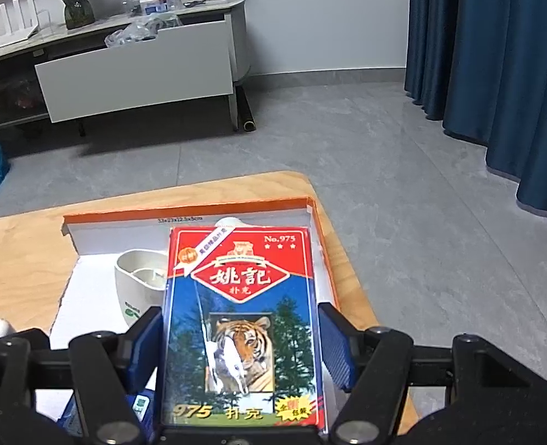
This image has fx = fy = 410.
Estimate the camera's range to point (122,261).
276 mm or so.
Can you tell me which is farther away, point (305,141) or point (528,137)?
The more distant is point (305,141).
Would point (432,305) be farther from the viewpoint than point (226,15)?
no
Please tell me whether point (176,389) or point (29,120) is farther from the camera.
Point (29,120) is further.
What distance separates point (176,389) from point (432,305)?
That's roughly 768 mm.
